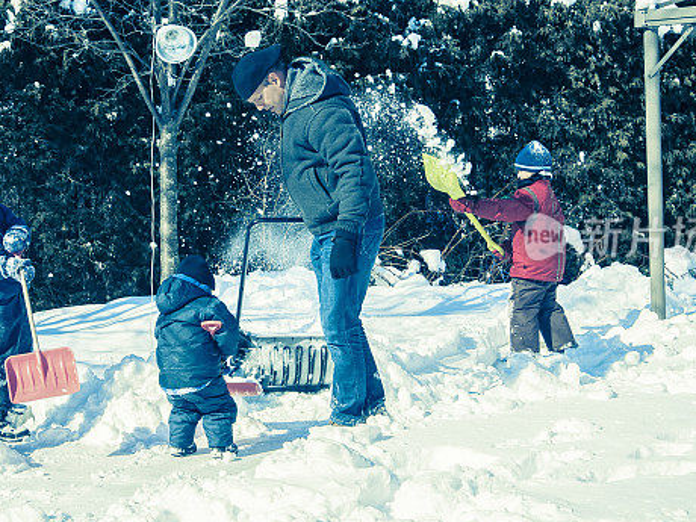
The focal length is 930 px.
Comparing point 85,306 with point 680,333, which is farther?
point 85,306

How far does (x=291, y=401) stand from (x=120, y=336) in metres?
2.24

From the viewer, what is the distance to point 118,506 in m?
3.02

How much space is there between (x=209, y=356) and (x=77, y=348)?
271 centimetres

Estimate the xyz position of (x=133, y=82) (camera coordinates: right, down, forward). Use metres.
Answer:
(-1.96, -1.63, 8.34)

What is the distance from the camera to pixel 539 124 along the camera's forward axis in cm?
994

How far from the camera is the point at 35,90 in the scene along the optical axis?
794cm

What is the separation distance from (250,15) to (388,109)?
168 centimetres

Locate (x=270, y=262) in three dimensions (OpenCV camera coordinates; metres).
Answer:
(-0.81, 0.02, 9.57)

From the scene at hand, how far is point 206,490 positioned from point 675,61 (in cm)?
860

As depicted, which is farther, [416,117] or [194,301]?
[416,117]

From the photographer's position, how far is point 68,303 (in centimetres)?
850

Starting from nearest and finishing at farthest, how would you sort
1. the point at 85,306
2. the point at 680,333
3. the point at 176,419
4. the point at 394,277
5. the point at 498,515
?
1. the point at 498,515
2. the point at 176,419
3. the point at 680,333
4. the point at 85,306
5. the point at 394,277

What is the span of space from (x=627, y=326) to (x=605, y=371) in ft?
6.64

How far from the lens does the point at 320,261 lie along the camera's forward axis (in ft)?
14.0

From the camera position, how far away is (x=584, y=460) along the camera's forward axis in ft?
11.0

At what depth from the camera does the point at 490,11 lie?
972cm

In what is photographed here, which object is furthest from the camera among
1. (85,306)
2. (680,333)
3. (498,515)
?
(85,306)

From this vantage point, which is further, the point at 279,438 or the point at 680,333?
the point at 680,333

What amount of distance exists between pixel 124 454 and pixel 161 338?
570mm

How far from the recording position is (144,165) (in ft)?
28.0

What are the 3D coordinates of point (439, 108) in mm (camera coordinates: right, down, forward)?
(935, -1579, 9707)

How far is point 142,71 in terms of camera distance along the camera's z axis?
829 centimetres
